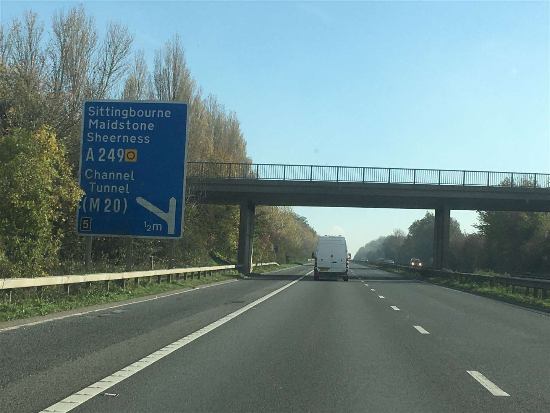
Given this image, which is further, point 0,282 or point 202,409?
point 0,282

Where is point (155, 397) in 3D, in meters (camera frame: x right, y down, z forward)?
(-1.21, 1.93, 6.41)

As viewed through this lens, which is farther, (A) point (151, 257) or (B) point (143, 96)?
(B) point (143, 96)

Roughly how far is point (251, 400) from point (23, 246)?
17.8 meters

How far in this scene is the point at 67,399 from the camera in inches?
244

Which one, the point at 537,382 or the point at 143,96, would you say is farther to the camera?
the point at 143,96

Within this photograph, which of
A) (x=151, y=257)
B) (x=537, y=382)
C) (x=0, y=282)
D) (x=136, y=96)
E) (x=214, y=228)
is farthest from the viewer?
(x=214, y=228)

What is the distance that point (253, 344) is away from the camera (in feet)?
34.1

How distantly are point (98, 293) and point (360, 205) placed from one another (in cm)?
3387

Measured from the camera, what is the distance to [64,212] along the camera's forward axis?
98.1ft

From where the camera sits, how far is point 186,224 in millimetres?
46344

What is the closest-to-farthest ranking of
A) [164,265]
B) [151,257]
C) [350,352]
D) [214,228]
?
[350,352], [151,257], [164,265], [214,228]

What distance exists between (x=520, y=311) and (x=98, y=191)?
46.4ft

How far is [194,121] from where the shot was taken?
58.1 metres

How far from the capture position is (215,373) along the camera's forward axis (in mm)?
7777

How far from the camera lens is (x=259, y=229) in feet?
208

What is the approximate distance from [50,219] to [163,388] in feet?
61.7

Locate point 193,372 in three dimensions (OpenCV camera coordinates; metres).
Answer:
(-1.01, 2.05, 7.84)

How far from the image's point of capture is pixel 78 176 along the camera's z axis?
22.2 meters

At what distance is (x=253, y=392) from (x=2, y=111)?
26.2 metres

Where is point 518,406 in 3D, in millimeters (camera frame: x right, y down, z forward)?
(2510, 2054, 6523)

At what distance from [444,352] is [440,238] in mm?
39850

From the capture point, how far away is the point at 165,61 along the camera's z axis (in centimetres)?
5588
